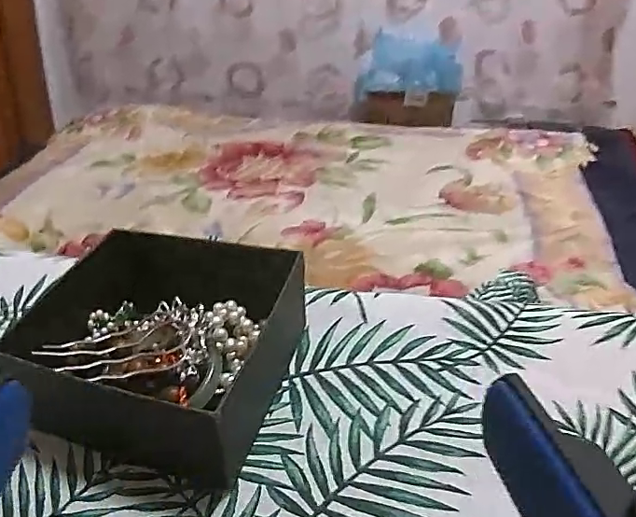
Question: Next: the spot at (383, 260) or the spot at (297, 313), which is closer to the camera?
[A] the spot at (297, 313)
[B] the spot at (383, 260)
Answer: A

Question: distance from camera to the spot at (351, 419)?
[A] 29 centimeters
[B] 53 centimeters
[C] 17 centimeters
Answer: A

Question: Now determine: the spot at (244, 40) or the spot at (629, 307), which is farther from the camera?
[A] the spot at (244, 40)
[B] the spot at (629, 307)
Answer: A

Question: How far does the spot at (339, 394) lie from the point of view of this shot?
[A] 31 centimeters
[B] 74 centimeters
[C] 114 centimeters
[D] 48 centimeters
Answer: A

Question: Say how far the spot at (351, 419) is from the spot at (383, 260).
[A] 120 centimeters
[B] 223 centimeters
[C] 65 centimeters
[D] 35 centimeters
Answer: C

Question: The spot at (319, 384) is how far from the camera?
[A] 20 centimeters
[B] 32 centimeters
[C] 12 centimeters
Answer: B

